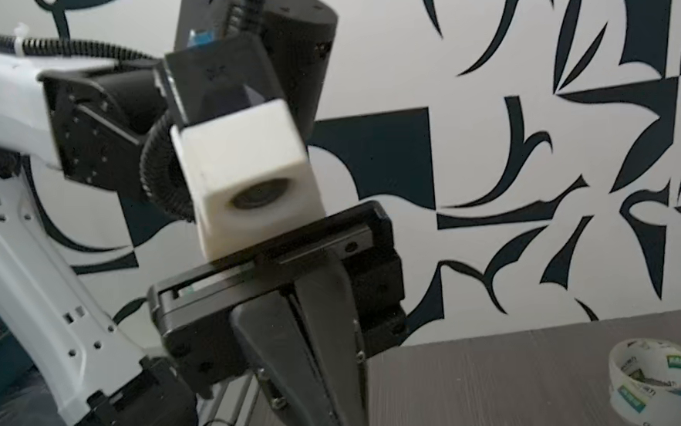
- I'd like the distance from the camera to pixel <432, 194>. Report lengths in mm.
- It's 713 millimeters away.
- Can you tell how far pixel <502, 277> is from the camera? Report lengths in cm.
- Somewhere near 74.1 centimeters.
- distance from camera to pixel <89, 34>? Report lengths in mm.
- It's about 688 millimeters away.
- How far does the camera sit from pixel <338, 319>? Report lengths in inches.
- It's 7.6 inches away.
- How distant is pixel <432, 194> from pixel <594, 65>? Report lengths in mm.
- Approximately 261 millimeters.
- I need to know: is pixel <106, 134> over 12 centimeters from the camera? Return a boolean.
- true
